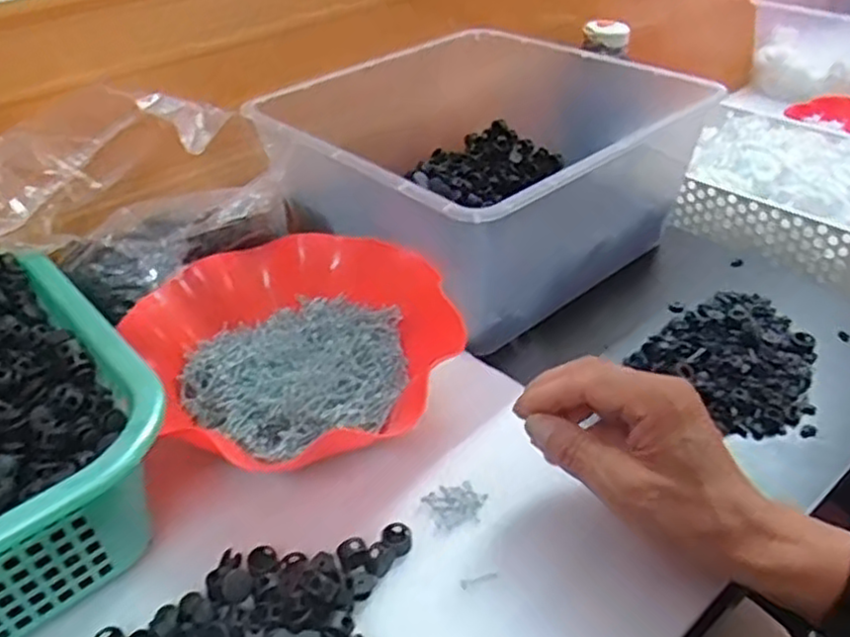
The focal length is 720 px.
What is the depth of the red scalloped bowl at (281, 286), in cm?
50.0
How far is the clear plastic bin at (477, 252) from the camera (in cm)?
63.3
